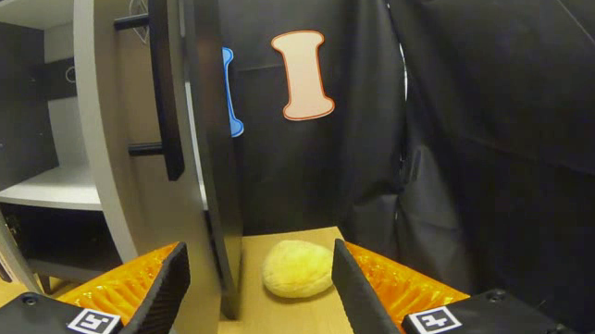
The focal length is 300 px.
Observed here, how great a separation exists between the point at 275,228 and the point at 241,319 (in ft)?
1.807

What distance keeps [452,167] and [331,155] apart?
0.440 meters

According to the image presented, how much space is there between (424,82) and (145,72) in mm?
859

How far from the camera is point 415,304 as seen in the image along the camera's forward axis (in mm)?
92

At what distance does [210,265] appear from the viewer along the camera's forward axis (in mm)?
455

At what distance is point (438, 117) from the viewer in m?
0.823

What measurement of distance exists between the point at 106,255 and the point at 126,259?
0.482 m

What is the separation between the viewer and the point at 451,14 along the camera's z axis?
584 mm

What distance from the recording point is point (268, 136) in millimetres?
1001

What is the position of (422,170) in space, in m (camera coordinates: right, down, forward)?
(0.429, 0.027, 0.960)

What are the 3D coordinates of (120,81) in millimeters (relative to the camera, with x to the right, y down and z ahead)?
(-121, -63, 169)

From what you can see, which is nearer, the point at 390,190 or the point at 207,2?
the point at 207,2

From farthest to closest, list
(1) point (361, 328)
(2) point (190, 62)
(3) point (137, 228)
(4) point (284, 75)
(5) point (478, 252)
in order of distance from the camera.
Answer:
(4) point (284, 75) → (5) point (478, 252) → (2) point (190, 62) → (3) point (137, 228) → (1) point (361, 328)

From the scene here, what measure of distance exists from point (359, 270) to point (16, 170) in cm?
75.4

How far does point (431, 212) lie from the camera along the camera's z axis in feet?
3.011

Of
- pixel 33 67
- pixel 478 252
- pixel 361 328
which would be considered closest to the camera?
pixel 361 328

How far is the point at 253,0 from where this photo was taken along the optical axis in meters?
0.871

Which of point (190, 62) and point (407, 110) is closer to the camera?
point (190, 62)

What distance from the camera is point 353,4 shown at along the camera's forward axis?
94.6 centimetres

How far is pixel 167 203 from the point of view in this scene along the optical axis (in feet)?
0.876

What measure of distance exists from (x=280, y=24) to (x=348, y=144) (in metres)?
0.547

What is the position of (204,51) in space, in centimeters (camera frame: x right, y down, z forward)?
(-14.7, -20.7, 42.3)

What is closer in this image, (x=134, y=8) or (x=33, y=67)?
(x=134, y=8)
